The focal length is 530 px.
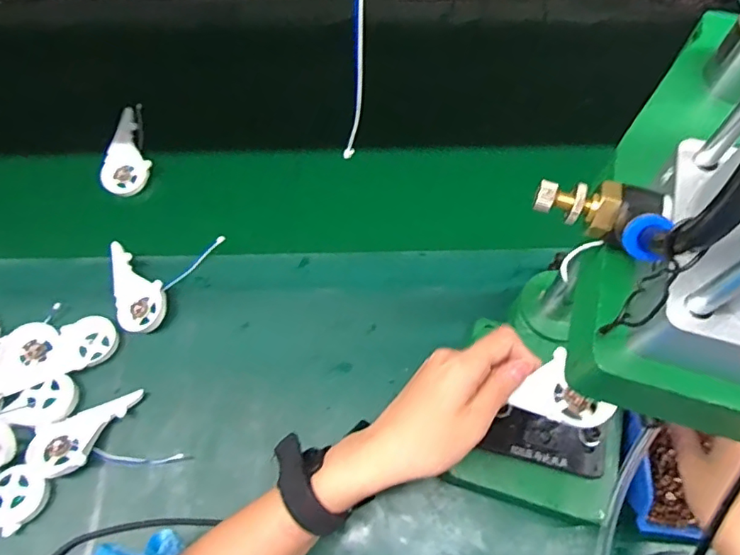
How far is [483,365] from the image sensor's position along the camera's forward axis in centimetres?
32.0

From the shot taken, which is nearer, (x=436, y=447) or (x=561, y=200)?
(x=561, y=200)

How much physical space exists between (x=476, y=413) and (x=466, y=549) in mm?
172

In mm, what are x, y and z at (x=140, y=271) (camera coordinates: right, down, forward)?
(-221, -6, 509)

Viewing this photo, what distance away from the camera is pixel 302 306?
0.511 meters

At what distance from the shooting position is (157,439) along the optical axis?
0.458 metres

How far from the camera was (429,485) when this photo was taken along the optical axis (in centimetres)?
43.9

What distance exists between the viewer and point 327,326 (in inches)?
19.72

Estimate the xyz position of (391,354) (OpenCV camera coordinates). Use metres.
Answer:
(0.020, 0.070, 0.479)

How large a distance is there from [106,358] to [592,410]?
406 mm

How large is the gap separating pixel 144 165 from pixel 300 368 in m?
0.288

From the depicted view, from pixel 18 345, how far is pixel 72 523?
0.167 meters

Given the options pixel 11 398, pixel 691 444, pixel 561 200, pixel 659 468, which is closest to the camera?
pixel 561 200

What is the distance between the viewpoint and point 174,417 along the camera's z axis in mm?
464

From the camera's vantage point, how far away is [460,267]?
0.507 m

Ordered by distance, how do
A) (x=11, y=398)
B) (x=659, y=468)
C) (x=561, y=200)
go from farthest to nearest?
1. (x=11, y=398)
2. (x=659, y=468)
3. (x=561, y=200)

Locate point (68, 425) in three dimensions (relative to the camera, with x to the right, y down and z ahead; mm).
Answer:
(-258, 126, 452)

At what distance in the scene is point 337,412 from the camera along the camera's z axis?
46.5 centimetres

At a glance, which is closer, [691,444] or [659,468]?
[691,444]

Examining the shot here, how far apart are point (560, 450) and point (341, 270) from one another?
25.5 cm

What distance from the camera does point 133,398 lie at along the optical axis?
46.2 cm

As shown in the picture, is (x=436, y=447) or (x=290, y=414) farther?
(x=290, y=414)

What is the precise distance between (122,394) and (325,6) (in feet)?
2.569
